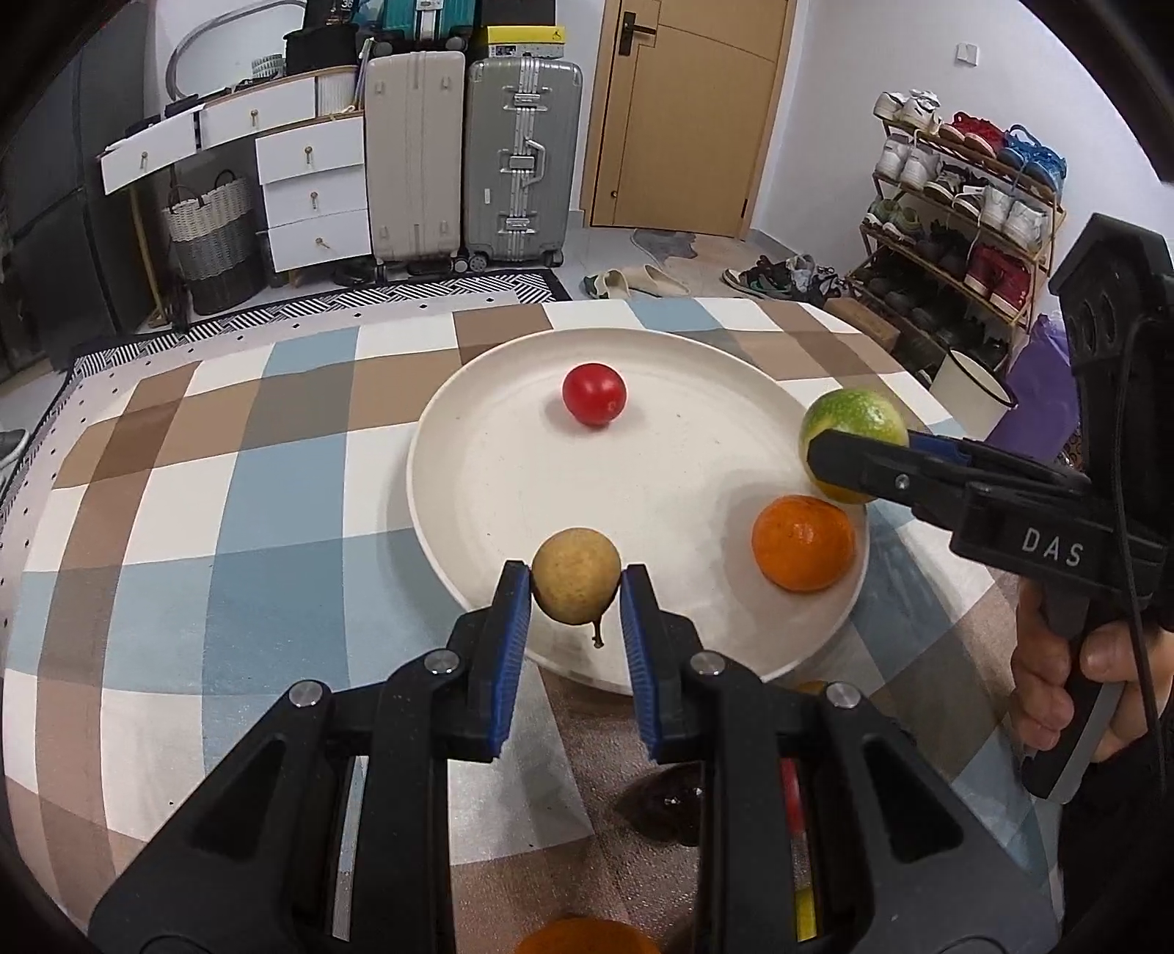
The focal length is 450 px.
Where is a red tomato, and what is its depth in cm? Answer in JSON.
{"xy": [594, 394], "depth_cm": 23.6}
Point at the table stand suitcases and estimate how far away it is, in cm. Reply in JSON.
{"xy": [469, 154], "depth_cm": 130.7}
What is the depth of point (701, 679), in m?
0.07
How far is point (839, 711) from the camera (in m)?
0.06
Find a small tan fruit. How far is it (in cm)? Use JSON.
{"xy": [576, 575], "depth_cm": 11.9}
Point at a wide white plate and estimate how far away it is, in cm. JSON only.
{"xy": [499, 470], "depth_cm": 22.4}
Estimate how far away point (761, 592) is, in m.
0.19
